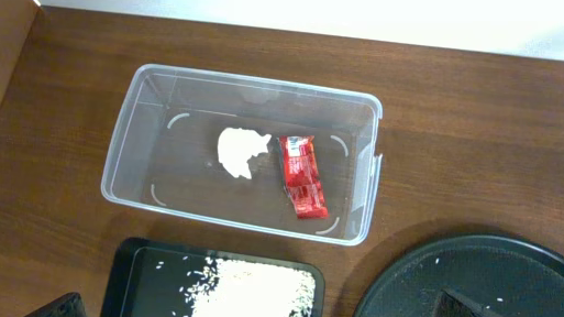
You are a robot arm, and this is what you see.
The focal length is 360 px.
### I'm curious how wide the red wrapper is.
4.8 cm

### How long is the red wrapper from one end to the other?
11.7 cm

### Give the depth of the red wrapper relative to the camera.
50.0 cm

